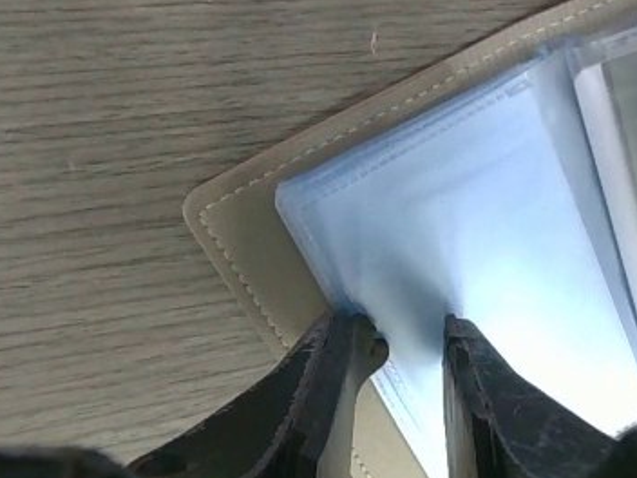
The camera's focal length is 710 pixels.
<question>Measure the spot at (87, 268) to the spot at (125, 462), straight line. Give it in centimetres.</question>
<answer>approx. 4.6 centimetres</answer>
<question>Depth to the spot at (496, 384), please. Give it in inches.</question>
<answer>approx. 4.0 inches</answer>
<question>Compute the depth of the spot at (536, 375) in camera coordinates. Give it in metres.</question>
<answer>approx. 0.158 metres</answer>
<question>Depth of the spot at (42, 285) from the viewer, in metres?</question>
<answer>approx. 0.139 metres</answer>
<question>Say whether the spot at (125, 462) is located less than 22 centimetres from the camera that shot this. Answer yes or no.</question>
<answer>yes</answer>
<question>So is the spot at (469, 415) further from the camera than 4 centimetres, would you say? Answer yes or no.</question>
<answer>yes</answer>
